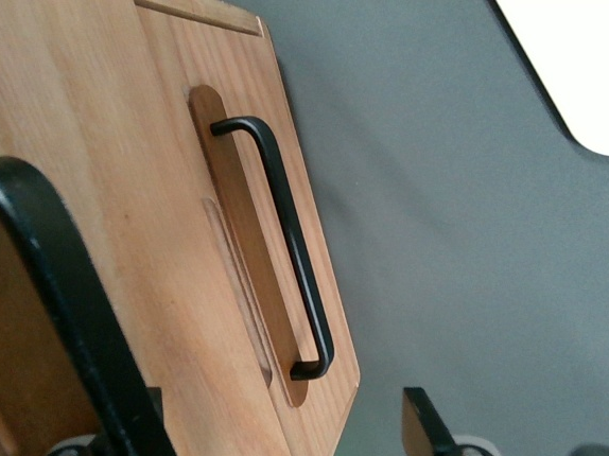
Operator: The handle at (306, 370): left or right of the hand?
[A] right
[B] left
Robot: [A] right
Operator: How far must the end effector move forward until its tips are level with the handle at (306, 370)?
[A] 4.3 inches
[B] 7.5 inches
Robot: [A] 4.3 inches
